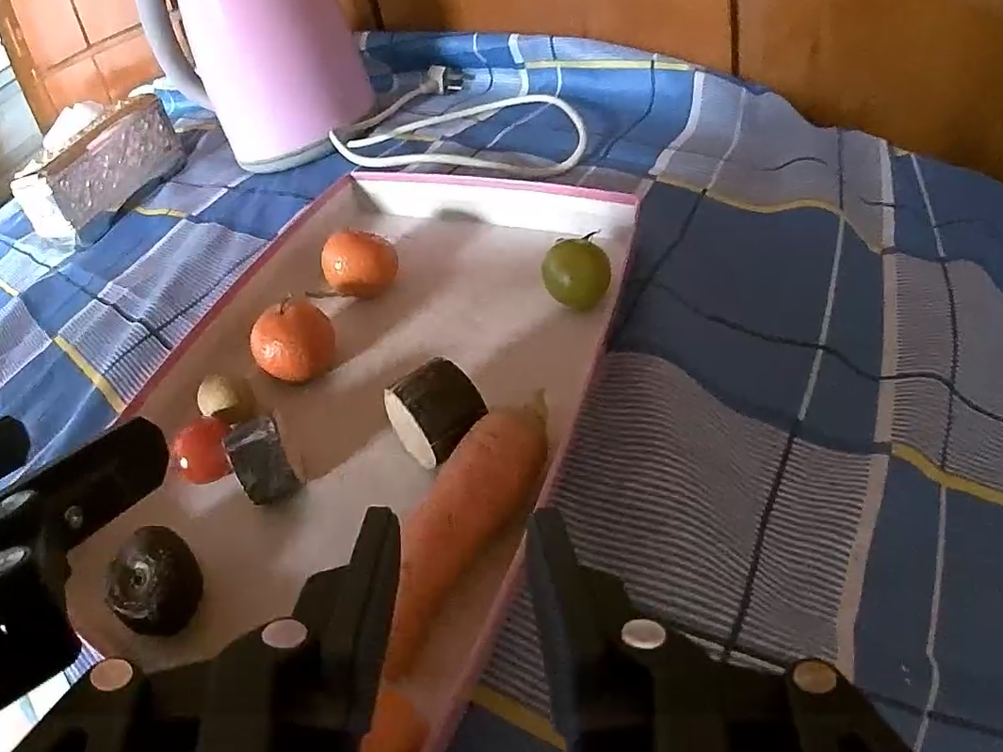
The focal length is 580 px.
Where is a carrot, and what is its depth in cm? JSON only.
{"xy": [493, 471], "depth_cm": 19.0}
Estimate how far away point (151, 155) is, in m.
0.529
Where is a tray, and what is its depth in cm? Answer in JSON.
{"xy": [466, 296], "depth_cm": 29.6}
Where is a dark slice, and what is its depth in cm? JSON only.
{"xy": [153, 594], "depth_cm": 17.7}
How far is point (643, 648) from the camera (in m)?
0.074
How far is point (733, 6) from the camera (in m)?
0.372
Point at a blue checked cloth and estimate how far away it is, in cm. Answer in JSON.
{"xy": [896, 424], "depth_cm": 19.7}
